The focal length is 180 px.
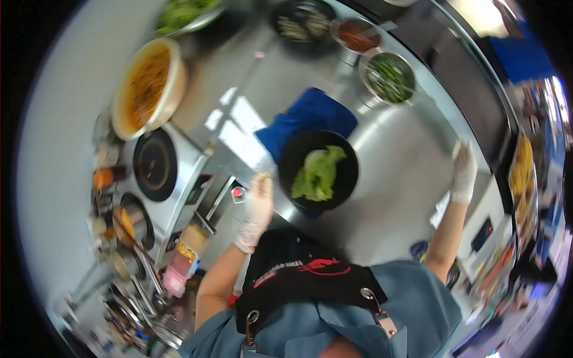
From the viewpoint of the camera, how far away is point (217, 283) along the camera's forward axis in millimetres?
324

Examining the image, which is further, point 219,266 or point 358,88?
point 358,88

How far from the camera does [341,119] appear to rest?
463 mm

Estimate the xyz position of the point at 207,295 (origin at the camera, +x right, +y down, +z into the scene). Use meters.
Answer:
(-0.191, 0.226, 0.305)

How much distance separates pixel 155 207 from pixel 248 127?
489mm

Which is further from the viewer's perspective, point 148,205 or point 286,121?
point 148,205

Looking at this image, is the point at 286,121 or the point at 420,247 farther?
the point at 420,247

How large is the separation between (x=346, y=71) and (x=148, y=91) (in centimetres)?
67.8

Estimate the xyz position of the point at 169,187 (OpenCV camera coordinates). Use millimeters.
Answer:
(-446, -4, 524)

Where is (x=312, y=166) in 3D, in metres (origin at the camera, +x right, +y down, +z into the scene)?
(0.033, -0.052, 0.432)

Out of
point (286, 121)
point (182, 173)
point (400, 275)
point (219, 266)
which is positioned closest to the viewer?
point (400, 275)

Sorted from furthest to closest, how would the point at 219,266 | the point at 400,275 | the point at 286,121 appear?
1. the point at 286,121
2. the point at 219,266
3. the point at 400,275

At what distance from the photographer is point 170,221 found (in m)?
0.553

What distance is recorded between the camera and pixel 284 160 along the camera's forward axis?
0.477 metres

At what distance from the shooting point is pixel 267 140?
47.5 cm

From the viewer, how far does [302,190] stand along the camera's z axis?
17.49 inches

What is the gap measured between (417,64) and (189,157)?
73.6 cm

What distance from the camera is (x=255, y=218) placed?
1.199ft

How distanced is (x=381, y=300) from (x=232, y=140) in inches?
20.20

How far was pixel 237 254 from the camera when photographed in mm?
356

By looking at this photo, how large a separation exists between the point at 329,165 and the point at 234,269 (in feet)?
1.045

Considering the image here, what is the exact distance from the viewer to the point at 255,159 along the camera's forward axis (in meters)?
0.496

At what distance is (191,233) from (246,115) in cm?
87.3
